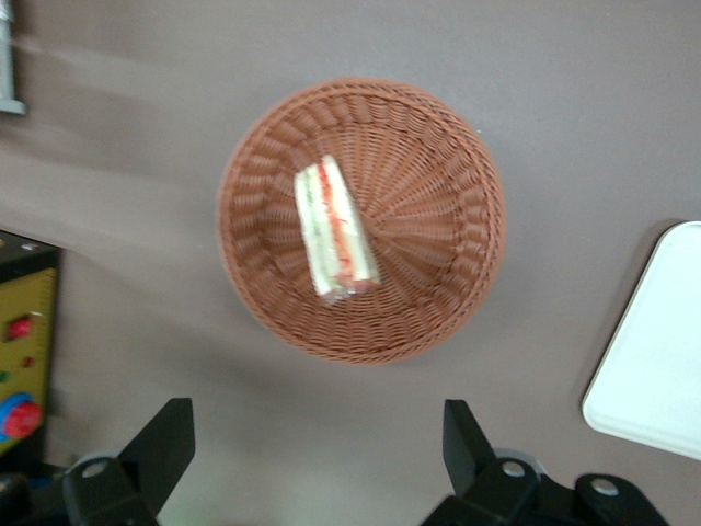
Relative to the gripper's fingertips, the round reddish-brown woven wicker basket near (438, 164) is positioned 10.4 cm right, 11.3 cm up and 31.0 cm forward.
